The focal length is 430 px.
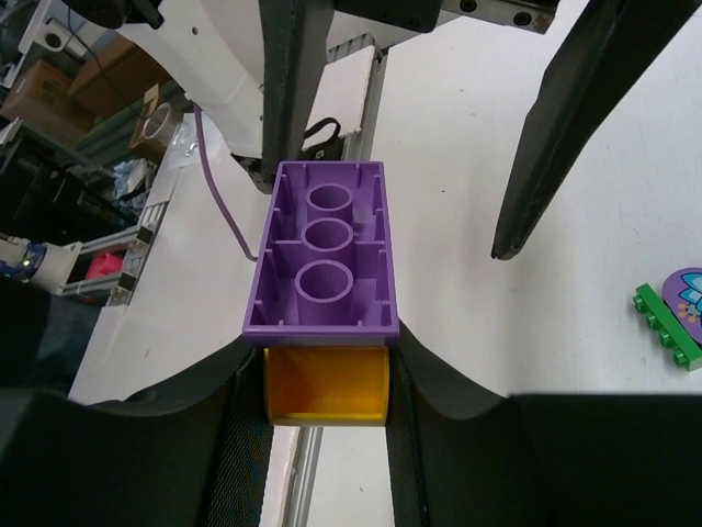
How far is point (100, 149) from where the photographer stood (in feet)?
12.331

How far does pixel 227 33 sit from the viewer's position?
2.615 ft

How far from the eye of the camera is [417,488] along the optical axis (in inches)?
2.51

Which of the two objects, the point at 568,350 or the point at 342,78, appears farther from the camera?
the point at 342,78

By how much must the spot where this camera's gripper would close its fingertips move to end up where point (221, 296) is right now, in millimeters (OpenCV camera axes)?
(-201, 27, 535)

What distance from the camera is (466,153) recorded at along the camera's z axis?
1.727ft

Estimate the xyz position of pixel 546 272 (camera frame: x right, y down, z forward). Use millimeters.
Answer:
(187, 3, 410)

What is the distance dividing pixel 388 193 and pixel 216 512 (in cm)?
52.1

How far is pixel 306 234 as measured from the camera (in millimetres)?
112

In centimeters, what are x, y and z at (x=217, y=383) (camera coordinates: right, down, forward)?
(-2.6, 2.2, 8.3)

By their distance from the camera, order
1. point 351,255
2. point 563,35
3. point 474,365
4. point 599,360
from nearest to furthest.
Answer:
point 351,255, point 599,360, point 474,365, point 563,35

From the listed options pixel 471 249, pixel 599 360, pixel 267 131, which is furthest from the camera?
pixel 471 249

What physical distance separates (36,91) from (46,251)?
377.1 centimetres

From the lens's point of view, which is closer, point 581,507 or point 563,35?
point 581,507

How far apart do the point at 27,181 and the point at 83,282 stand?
146.2 centimetres

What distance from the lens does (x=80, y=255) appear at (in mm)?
1050

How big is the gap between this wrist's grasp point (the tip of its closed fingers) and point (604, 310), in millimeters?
314

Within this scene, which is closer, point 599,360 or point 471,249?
point 599,360

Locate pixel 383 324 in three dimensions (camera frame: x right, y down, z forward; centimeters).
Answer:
(0.7, 1.3, 10.1)

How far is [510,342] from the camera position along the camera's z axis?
0.402m

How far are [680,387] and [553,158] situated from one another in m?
0.300

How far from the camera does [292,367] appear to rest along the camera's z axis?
11.1 cm

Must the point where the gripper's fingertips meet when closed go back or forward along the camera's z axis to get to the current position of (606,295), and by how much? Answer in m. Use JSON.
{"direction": "forward", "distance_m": 0.223}

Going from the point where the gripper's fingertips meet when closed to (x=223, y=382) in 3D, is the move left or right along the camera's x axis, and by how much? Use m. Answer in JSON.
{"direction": "left", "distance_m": 0.019}

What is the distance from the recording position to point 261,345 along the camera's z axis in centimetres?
10.4

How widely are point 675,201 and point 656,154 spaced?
0.180 feet

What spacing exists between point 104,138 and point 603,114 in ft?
14.825
